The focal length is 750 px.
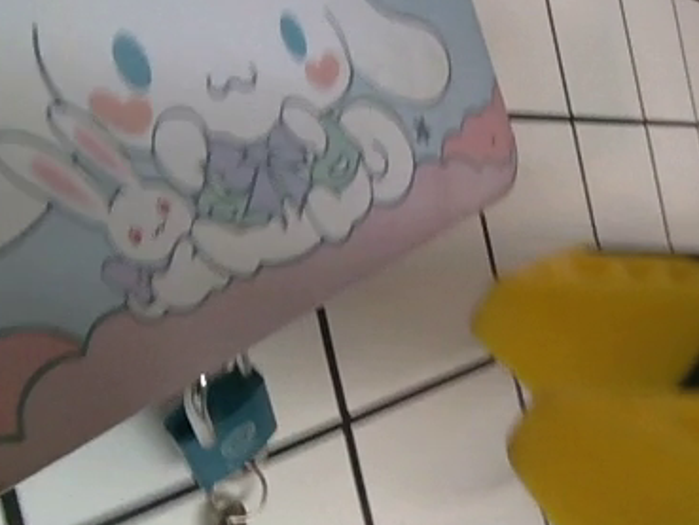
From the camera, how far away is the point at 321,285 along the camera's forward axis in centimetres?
13.3

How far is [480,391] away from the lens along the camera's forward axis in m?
0.286

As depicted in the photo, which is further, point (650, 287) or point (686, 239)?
point (686, 239)

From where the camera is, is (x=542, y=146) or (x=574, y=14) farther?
(x=574, y=14)

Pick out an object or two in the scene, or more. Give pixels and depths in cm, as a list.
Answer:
- cartoon tin (107, 76): 11.0 cm

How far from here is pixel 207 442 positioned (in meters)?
0.176

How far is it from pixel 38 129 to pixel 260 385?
0.328ft

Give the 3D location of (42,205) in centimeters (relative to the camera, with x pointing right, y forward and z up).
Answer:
(-3.9, 10.1, 0.7)

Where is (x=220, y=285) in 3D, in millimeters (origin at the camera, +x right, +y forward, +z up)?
(-20, 118, -4)

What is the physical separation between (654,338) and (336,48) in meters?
0.098

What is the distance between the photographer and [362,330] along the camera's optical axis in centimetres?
24.5

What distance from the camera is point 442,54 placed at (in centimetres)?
17.2

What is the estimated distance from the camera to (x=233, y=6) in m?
0.129

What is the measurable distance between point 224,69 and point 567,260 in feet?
0.303

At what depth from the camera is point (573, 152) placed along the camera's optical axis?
37.5cm

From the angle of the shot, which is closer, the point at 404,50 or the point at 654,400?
the point at 654,400

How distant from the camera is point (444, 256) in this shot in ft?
0.930

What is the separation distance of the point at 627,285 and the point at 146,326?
0.360 feet
